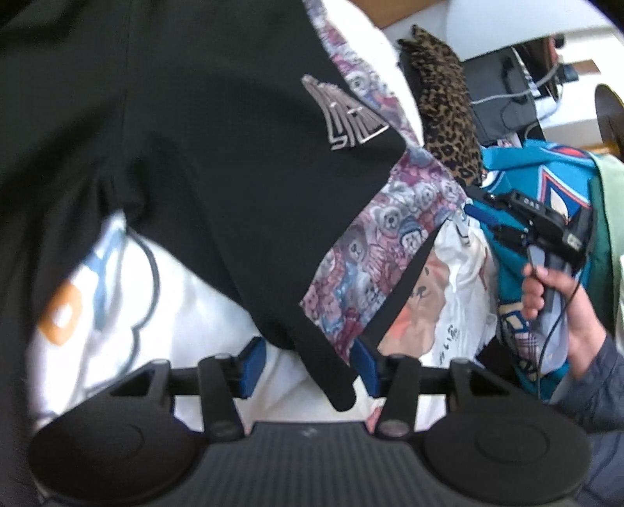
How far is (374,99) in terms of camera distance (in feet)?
1.056

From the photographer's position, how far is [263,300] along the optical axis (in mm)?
166

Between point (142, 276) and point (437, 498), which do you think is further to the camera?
point (142, 276)

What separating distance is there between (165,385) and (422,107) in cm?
50.4

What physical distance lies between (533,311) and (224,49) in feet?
1.488

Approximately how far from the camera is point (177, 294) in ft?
0.456

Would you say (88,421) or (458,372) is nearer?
(88,421)

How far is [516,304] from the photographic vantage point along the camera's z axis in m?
0.441

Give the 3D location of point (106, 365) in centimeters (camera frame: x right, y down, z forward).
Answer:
(-9.8, 4.5, 10.9)

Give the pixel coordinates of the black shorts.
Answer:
(218, 164)

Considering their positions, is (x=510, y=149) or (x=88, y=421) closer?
(x=88, y=421)

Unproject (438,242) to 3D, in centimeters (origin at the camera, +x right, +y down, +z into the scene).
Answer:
(18.1, -4.3, 37.7)

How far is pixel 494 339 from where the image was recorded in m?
0.467

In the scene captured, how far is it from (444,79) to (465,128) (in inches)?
3.87

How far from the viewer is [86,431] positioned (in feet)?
0.147

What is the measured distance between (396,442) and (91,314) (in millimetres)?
133

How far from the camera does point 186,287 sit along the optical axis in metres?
0.143

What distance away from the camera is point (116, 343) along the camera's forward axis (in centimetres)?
11.5
